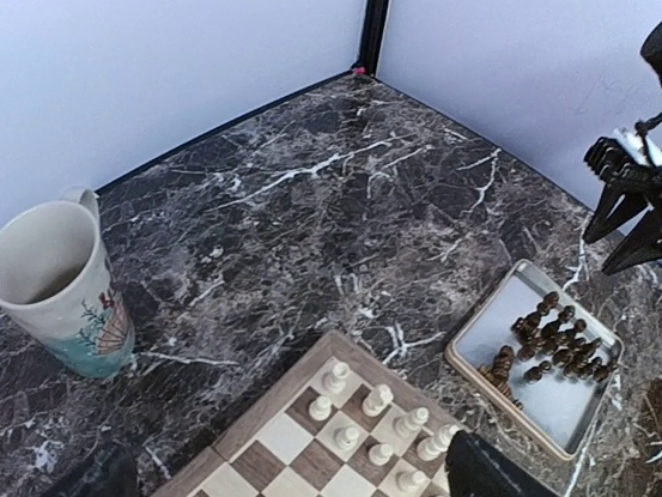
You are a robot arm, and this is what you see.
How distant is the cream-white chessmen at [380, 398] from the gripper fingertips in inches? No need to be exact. 8 inches.
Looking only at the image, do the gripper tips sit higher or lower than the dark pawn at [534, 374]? Lower.
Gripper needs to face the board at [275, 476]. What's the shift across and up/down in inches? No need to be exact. Left 0 inches, down 7 inches.
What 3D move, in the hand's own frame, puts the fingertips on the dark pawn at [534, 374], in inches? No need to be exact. Right 9 inches, down 6 inches, forward 8 inches.
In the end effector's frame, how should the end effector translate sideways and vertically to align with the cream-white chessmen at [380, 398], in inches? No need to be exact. Right 3 inches, down 5 inches.
